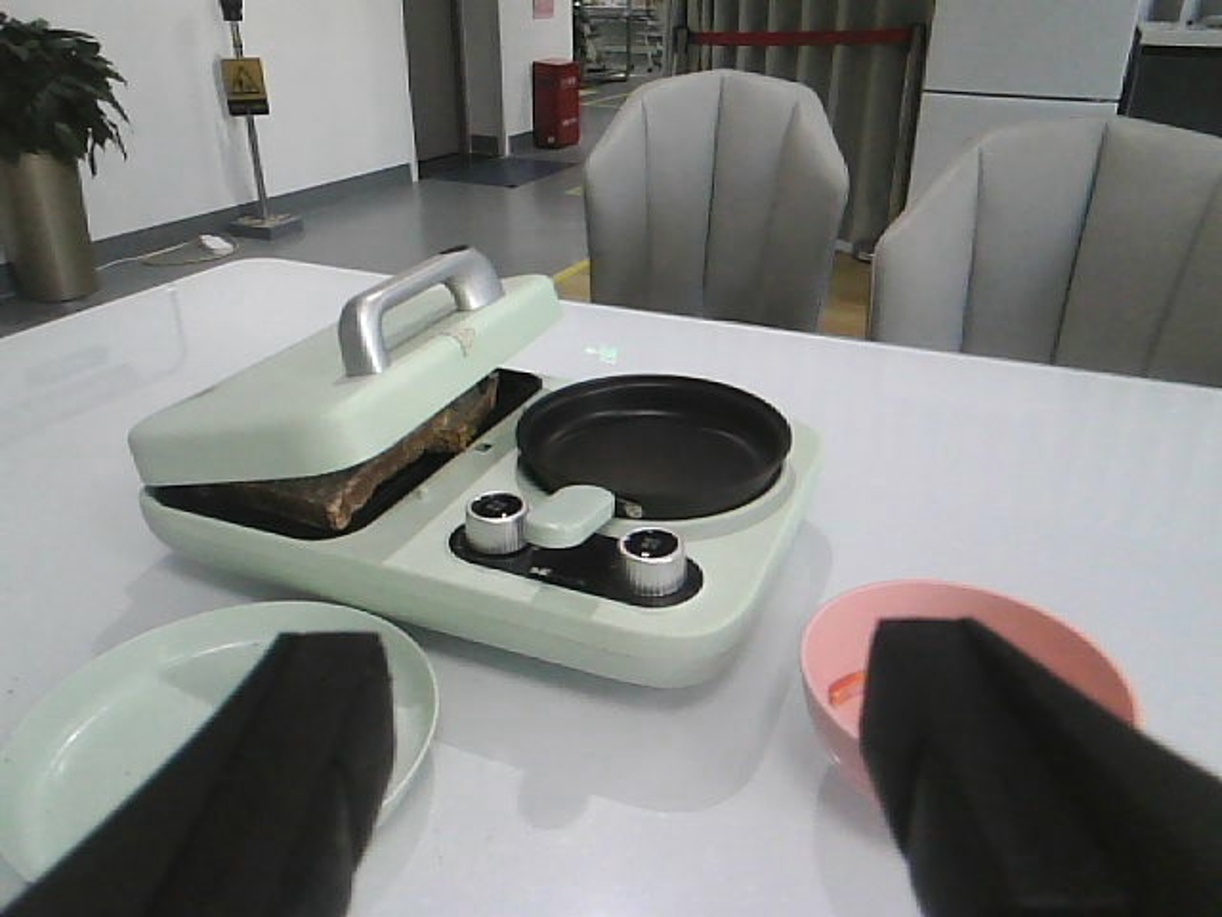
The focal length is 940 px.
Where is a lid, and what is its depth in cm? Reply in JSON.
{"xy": [333, 400], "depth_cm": 46.4}
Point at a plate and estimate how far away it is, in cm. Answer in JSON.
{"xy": [125, 711], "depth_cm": 45.1}
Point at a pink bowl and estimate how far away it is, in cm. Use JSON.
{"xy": [837, 635], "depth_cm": 43.6}
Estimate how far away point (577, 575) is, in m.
0.45
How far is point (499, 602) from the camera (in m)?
0.44
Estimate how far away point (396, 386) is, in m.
0.48
